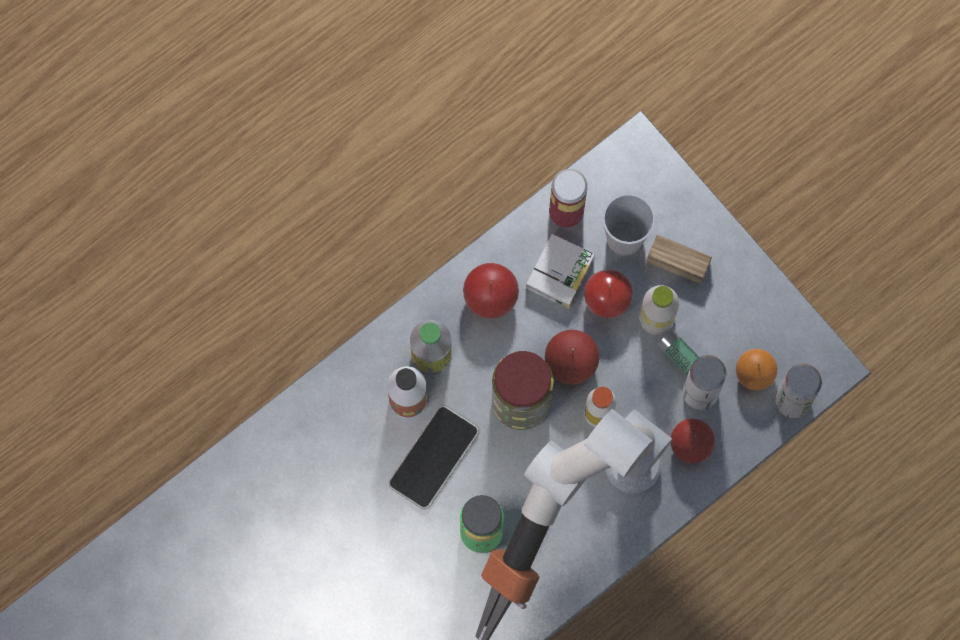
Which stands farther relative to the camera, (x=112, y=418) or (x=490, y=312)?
(x=112, y=418)

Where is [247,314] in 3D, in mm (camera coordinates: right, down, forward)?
(-403, -10, 4639)

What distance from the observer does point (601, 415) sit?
3900mm

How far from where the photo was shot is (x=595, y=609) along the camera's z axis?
451.2 cm

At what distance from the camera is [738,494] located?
4.563 m

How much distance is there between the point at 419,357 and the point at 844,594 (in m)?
1.017

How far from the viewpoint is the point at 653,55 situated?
4.763m

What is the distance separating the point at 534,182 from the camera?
4702mm

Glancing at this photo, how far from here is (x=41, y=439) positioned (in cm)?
458.2

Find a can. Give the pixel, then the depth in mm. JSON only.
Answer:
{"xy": [704, 382], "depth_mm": 3858}

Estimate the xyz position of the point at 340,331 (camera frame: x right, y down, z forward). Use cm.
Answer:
(-24.1, 2.0, 463.2)

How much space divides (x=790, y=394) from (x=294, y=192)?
118.5 centimetres

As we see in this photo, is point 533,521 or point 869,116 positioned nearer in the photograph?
point 533,521

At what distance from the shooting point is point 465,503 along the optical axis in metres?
3.804

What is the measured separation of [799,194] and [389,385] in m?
1.116

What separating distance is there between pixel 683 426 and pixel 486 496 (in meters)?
0.326

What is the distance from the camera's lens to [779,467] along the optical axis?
4575 millimetres

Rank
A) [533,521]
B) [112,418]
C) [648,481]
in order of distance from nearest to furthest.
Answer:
[533,521]
[648,481]
[112,418]
